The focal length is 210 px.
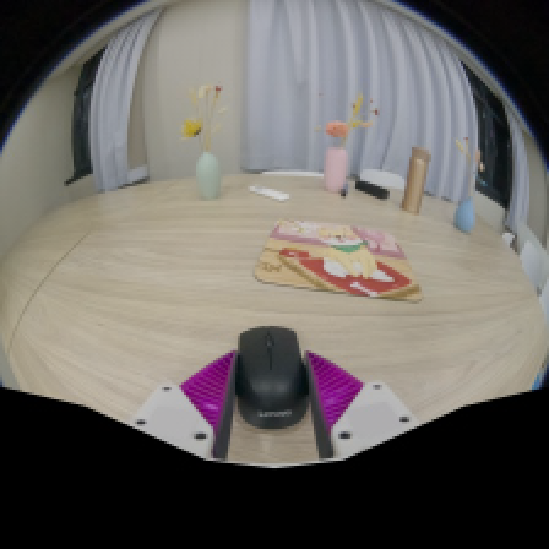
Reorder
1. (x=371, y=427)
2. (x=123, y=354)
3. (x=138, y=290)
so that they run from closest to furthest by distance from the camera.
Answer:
(x=371, y=427) → (x=123, y=354) → (x=138, y=290)

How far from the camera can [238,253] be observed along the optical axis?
1.133 ft

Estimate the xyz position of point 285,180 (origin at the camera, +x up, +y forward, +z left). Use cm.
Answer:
(34.1, 73.0, -3.9)

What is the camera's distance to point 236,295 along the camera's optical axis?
0.271 m

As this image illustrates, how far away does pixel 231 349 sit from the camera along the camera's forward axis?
0.208 metres

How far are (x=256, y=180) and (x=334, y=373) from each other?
732 mm

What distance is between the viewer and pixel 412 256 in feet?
1.167

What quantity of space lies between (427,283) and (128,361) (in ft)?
1.448

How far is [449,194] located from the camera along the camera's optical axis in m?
1.097

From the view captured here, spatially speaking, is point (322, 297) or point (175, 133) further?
point (175, 133)

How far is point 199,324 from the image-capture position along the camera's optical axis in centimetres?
23.0

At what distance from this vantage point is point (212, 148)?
107.8 centimetres

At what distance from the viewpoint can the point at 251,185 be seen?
2.201 feet

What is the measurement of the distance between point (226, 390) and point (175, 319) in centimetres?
16.2

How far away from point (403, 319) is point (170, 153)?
1.431 metres

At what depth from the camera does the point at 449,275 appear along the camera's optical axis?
0.311 metres

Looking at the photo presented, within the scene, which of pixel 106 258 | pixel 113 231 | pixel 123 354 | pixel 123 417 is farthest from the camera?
pixel 113 231

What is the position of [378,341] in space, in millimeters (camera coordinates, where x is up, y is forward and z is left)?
(-77, 214, -117)

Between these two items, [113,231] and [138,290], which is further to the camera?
[113,231]

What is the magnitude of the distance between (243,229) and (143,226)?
257 millimetres

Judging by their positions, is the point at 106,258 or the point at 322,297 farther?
the point at 106,258

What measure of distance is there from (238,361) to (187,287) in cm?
16.6

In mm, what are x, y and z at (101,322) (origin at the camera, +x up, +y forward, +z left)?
(-67, 215, 238)
